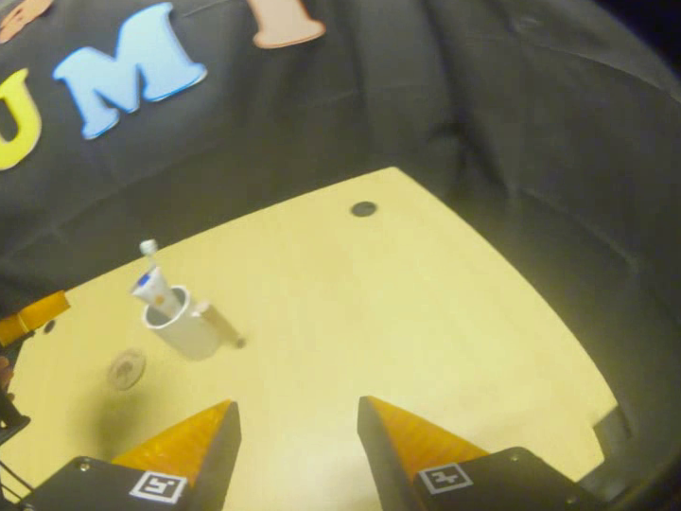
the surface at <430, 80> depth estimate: 62.9 centimeters
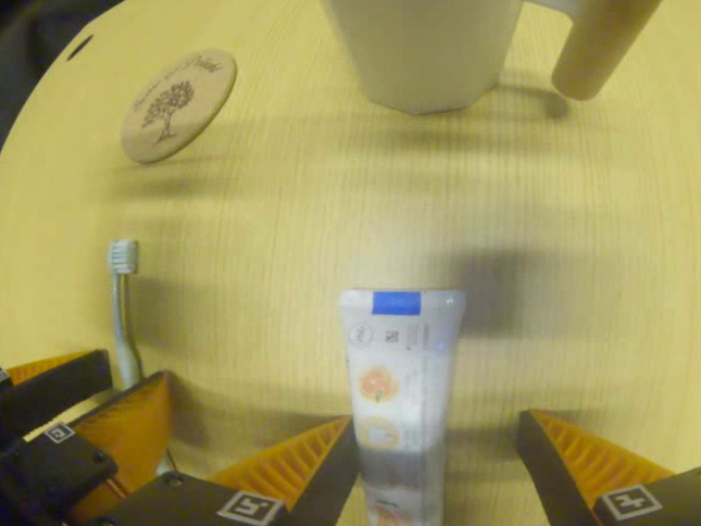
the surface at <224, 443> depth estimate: 15.1 centimeters
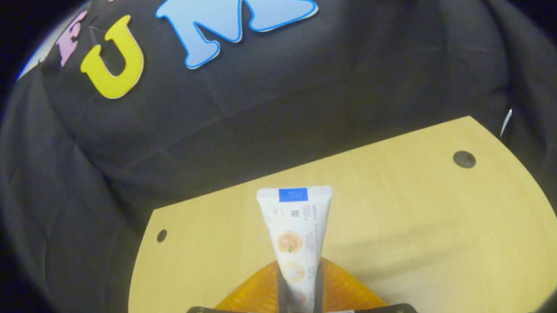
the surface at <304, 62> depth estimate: 41.9 centimeters
